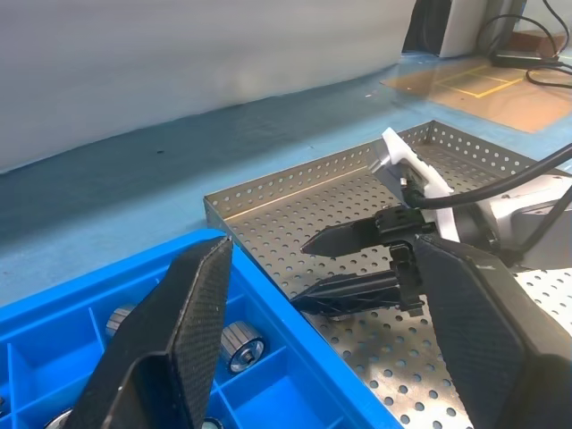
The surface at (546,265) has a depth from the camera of 21.1 cm.
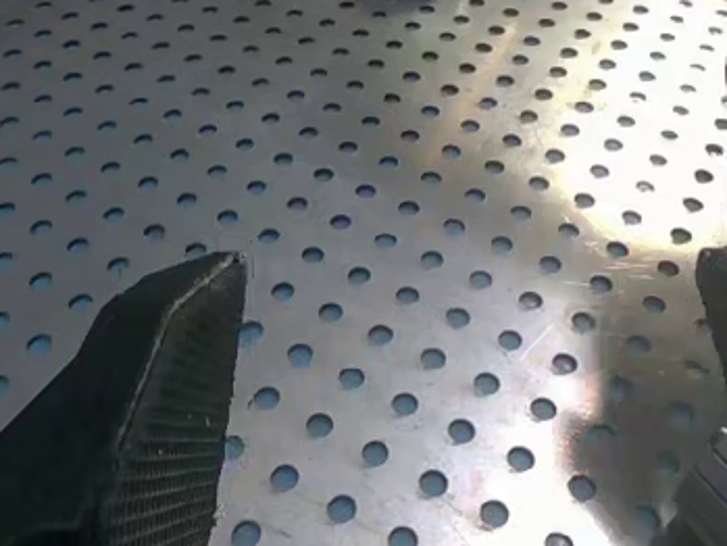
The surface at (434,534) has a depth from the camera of 18.1 cm.
